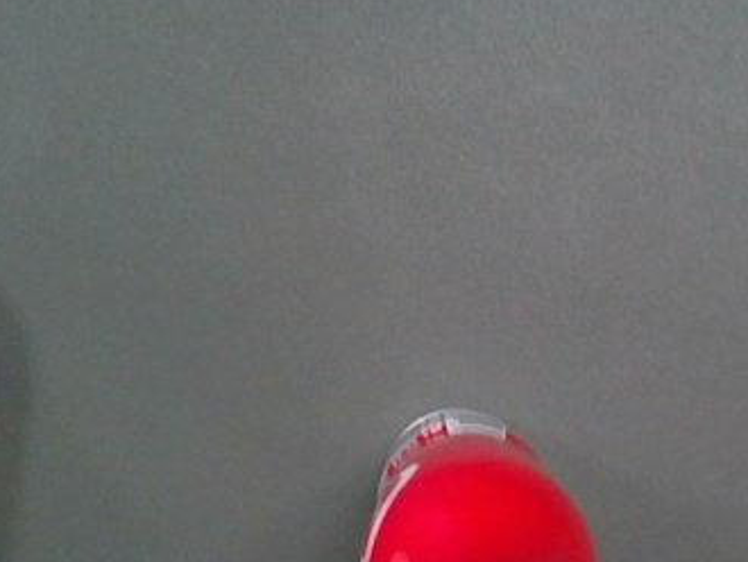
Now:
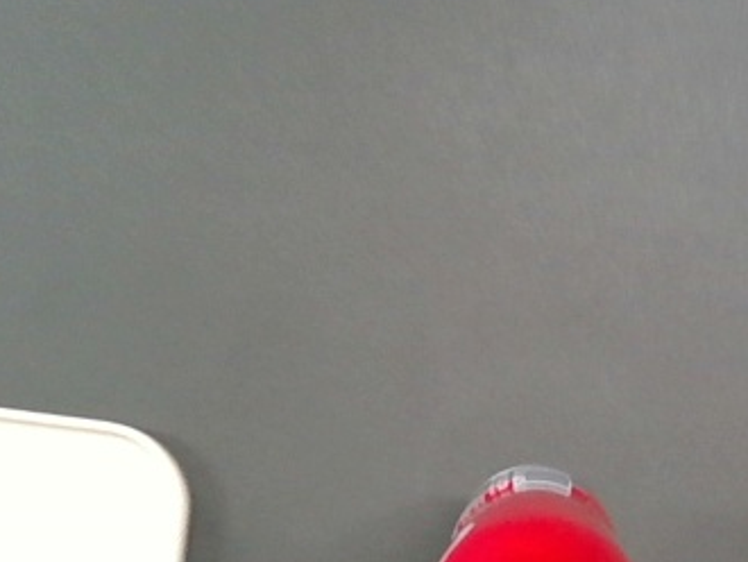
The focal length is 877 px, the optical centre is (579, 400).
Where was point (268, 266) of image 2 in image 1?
[97, 26]
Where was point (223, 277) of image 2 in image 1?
[29, 37]
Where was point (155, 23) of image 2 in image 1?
out of view
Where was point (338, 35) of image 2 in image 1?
out of view
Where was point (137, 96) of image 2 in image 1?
out of view
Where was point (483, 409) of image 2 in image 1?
[400, 242]
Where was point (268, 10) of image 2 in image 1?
out of view
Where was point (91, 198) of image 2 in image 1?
out of view
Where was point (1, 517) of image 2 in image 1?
out of view
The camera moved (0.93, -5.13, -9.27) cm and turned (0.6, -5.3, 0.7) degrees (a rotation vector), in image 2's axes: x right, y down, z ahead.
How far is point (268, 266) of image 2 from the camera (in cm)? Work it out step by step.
Match in image 1: (97, 26)
Lens distortion: small
With the camera's turn undone = (97, 26) rotated by (-0.6, 5.3, -0.7) degrees = (195, 58)
Disparity in y = 58 − 266 = -208 px
Pixels from centre = 58 − 400 = -342 px
Depth = (focal length × move down − pixels from centre × move ahead) / disparity = (877 × (-5.13) − (-342) × (-9.27)) / (-208) = (-4499.01 − 3170.34) / (-208) = -7669.35 / (-208) = 36.9 cm
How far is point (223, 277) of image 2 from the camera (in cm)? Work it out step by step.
Match in image 1: (29, 37)
Lens distortion: small
With the camera's turn undone = (29, 37) rotated by (-0.6, 5.3, -0.7) degrees = (134, 72)
Disparity in y = 72 − 277 = -205 px
Pixels from centre = 72 − 400 = -328 px
Depth = (focal length × move down − pixels from centre × move ahead) / disparity = (877 × (-5.13) − (-328) × (-9.27)) / (-205) = (-4499.01 − 3040.56) / (-205) = -7539.57 / (-205) = 36.8 cm
